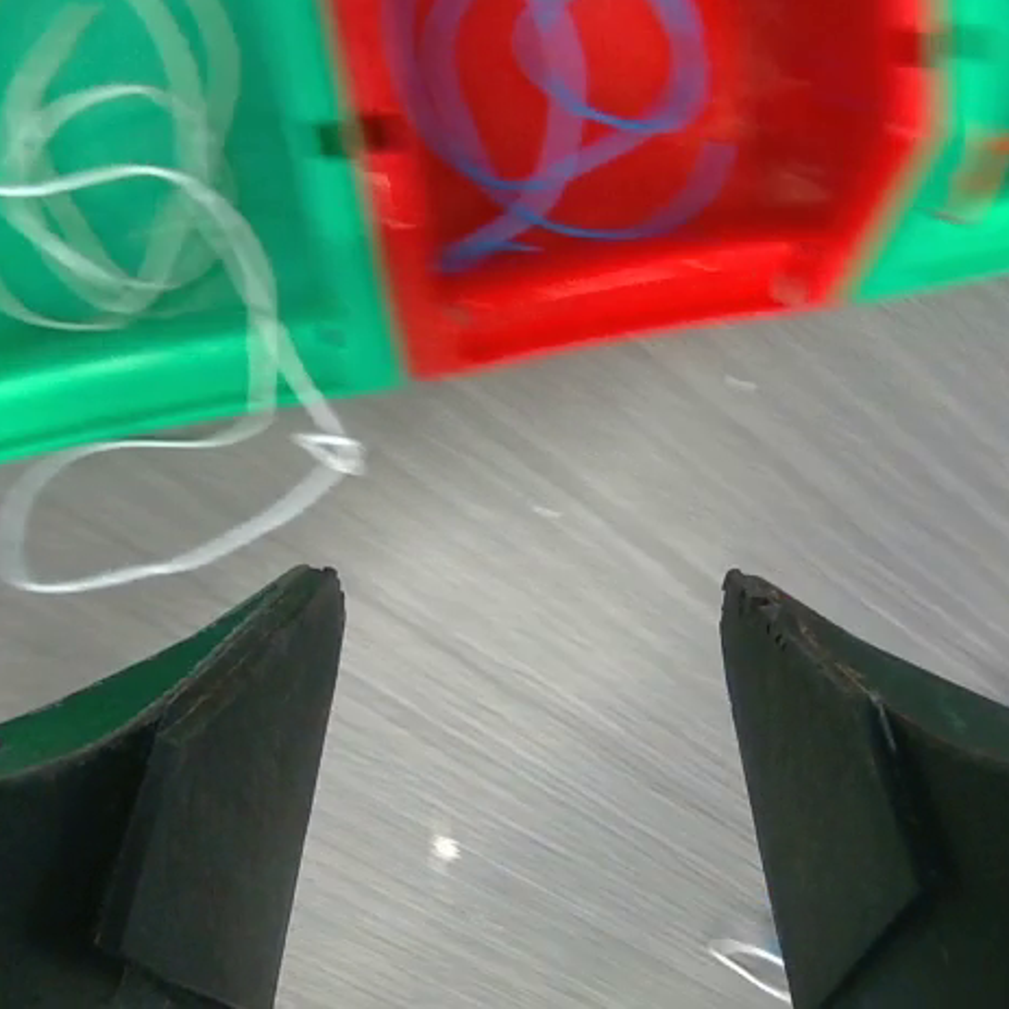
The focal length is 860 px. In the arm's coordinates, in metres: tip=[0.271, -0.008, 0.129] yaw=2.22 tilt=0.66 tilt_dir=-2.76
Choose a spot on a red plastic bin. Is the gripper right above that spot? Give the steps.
Red plastic bin: pixel (820, 83)
Where the gripper would land: (456, 460)
Gap right in the picture ≈ 0.086 m
Gap up in the picture ≈ 0.100 m
Picture right, in the arm's axes = (cos(yaw), sin(yaw)) = (cos(2.22), sin(2.22)) = (-0.605, 0.797)
Picture up, in the arm's axes = (-sin(yaw), cos(yaw)) = (-0.797, -0.605)
Move = gap right * picture right + gap up * picture up = 0.086 * (-0.605, 0.797) + 0.100 * (-0.797, -0.605) = (-0.132, 0.008) m
Target = tip + move = (0.271, -0.008) + (-0.132, 0.008) = (0.139, 0.000) m
Distance to move = sqrt((-0.132)^2 + 0.008^2) = 0.132 m
Lined up (within 0.02 m)? 0.132 >= 0.02, so no
